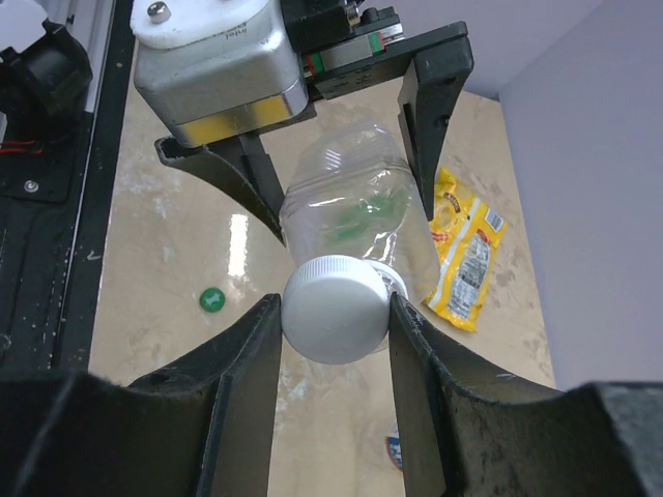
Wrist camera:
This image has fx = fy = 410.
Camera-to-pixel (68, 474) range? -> 3.7cm
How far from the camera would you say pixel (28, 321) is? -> 42.6cm
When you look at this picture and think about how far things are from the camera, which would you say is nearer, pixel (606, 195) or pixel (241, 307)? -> pixel (241, 307)
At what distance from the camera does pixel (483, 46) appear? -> 77.2cm
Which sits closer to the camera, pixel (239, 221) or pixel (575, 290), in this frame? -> pixel (239, 221)
